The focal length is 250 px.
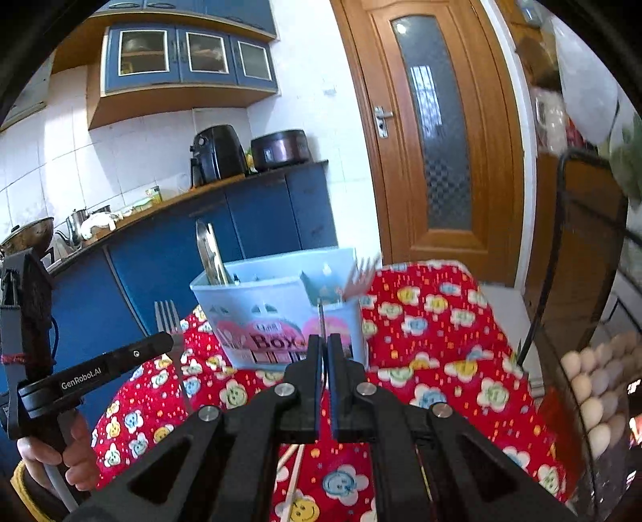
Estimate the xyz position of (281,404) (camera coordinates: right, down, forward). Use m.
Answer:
(-0.013, 0.041, 0.073)

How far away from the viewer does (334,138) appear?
1.263 metres

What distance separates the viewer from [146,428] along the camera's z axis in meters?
0.218

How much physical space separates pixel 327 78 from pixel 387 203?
0.842 m

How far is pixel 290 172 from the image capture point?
1.104m

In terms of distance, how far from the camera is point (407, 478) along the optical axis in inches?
1.63

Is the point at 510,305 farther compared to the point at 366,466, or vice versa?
the point at 510,305

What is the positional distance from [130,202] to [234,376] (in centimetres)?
107.0

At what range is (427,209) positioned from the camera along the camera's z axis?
124.2 cm

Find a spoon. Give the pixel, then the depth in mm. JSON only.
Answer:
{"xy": [207, 257], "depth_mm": 296}

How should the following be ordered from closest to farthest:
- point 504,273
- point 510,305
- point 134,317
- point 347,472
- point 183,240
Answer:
point 347,472 < point 134,317 < point 183,240 < point 510,305 < point 504,273

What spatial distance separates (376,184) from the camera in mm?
1296

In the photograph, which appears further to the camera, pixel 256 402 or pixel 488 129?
pixel 488 129

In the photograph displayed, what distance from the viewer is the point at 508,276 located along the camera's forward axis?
45.22 inches

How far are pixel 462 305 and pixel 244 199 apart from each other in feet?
2.692

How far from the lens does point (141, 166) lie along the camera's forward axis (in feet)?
2.815

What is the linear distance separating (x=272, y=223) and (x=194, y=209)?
1.310ft

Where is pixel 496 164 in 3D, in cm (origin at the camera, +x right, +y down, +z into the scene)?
(89.1, -58.4, 91.7)
